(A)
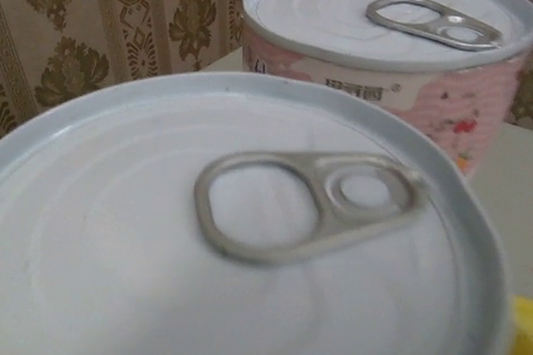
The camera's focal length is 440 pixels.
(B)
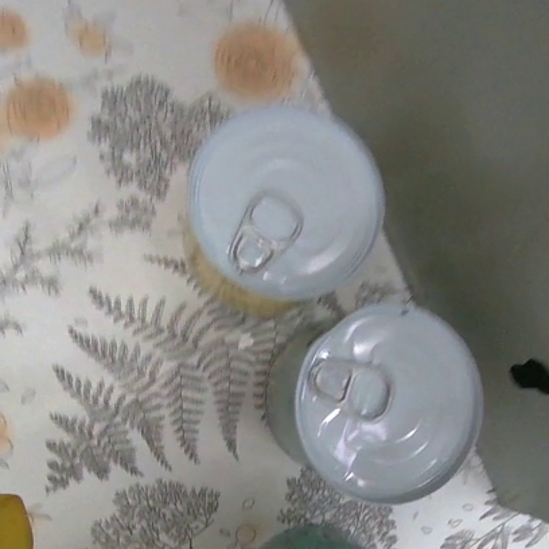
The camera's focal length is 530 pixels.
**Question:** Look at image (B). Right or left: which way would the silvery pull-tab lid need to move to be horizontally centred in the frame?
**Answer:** left

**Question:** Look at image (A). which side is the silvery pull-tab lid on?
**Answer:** right

